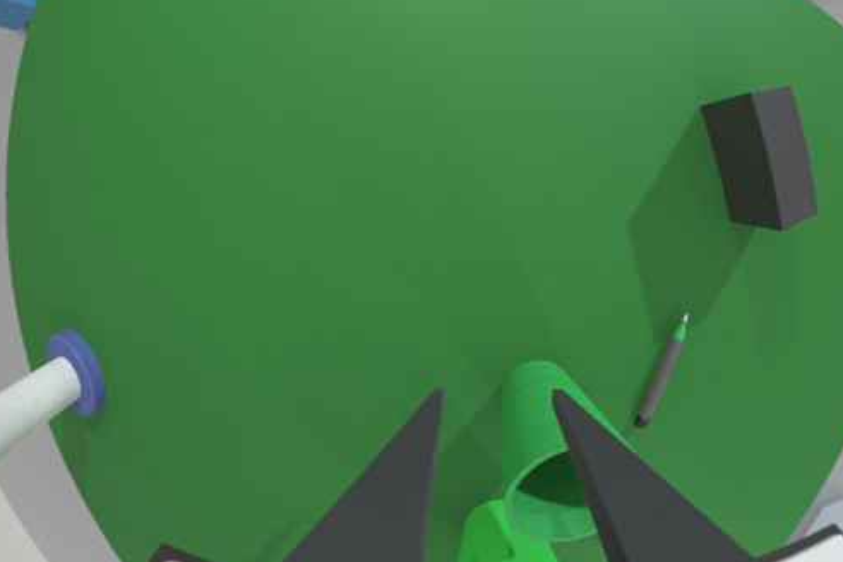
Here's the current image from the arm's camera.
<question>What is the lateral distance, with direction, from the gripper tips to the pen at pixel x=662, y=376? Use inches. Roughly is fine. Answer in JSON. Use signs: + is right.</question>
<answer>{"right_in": 5}</answer>
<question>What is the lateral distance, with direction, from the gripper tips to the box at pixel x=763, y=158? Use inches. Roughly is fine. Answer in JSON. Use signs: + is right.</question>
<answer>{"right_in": 6}</answer>
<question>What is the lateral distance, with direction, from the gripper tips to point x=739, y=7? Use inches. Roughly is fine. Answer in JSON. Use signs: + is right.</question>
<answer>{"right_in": 8}</answer>
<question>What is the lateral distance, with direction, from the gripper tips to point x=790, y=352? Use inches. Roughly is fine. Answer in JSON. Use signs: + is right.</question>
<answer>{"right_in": 11}</answer>
